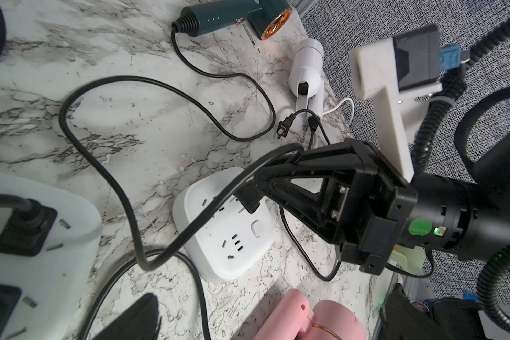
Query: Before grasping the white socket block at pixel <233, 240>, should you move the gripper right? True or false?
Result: False
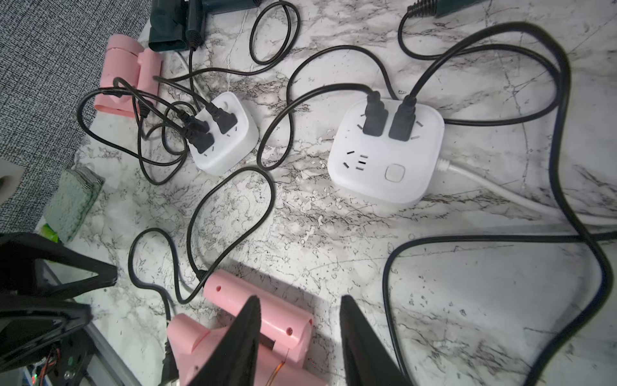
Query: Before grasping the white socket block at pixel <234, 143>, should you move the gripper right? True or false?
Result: False
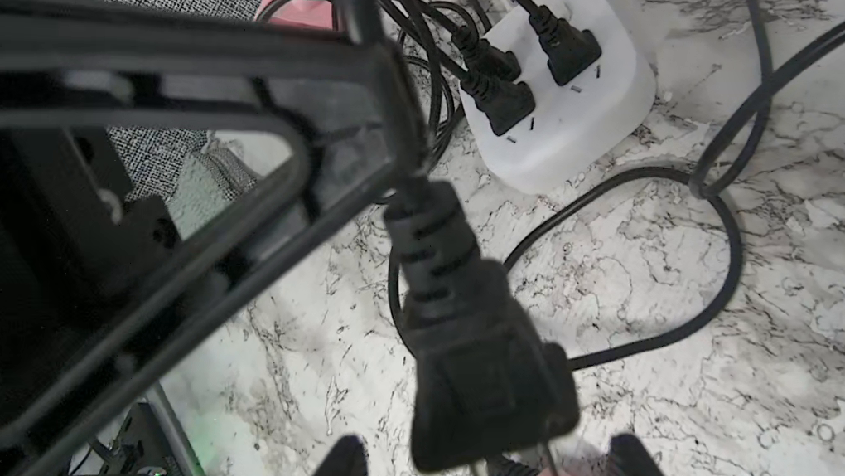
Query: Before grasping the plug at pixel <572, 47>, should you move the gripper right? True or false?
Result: True
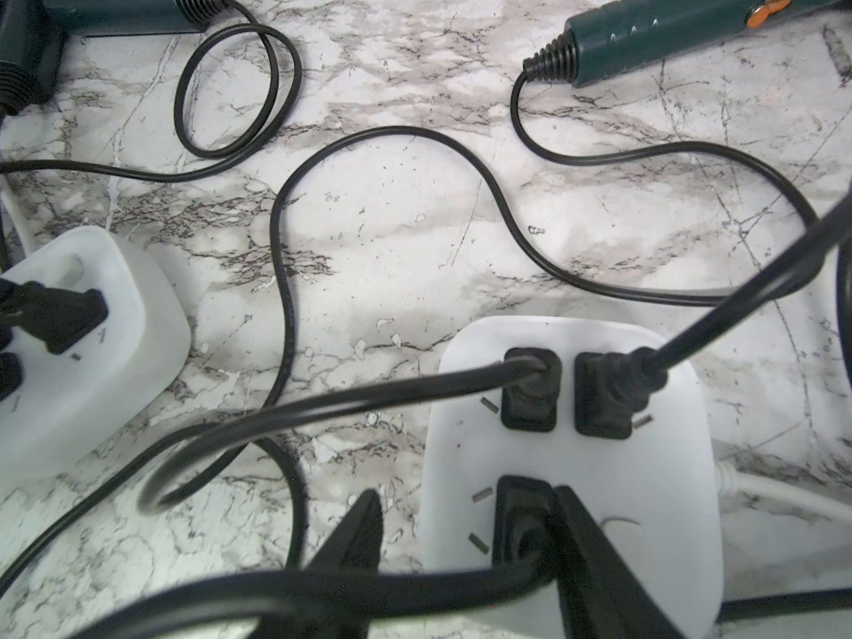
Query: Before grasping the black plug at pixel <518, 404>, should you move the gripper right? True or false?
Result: True
